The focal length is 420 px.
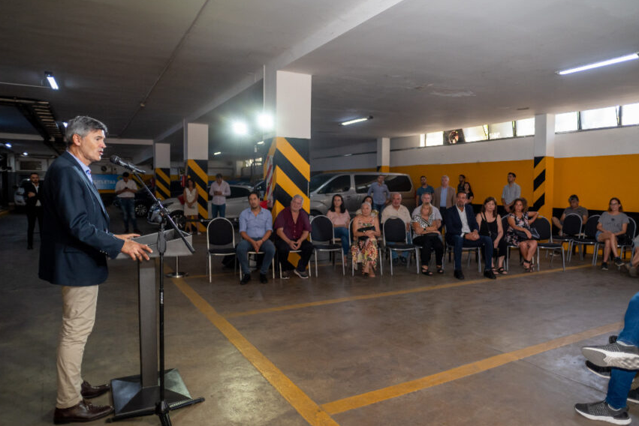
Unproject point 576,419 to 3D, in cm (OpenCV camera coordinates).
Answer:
(146, 118, 235)

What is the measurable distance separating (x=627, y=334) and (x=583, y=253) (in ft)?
22.4

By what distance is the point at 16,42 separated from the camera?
564cm

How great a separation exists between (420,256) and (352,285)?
1.54 meters

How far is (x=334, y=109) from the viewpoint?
952cm

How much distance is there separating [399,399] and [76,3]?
4700 mm

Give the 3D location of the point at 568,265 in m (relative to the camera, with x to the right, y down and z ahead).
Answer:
(4.29, 0.91, 7.08)

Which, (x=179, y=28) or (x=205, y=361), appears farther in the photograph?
(x=179, y=28)

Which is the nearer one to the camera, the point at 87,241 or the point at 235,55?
the point at 87,241

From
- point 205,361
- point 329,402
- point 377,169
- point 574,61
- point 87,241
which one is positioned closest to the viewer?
point 87,241

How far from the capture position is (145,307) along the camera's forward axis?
99.1 inches

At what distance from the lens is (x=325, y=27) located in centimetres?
484

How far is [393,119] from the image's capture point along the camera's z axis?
10.8 metres

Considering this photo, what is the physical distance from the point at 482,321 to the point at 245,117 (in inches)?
321

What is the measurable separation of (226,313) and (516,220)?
188 inches

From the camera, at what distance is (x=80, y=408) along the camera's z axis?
2.39 meters

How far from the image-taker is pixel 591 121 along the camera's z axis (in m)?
9.24

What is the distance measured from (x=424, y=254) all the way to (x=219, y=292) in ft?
10.1

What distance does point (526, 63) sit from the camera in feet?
18.4

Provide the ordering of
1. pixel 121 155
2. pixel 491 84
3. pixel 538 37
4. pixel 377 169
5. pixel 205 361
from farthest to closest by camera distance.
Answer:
pixel 121 155 → pixel 377 169 → pixel 491 84 → pixel 538 37 → pixel 205 361

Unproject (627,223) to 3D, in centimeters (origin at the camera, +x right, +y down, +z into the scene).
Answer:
(508, 17, 675)

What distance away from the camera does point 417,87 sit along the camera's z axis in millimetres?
7126

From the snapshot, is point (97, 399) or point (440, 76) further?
point (440, 76)
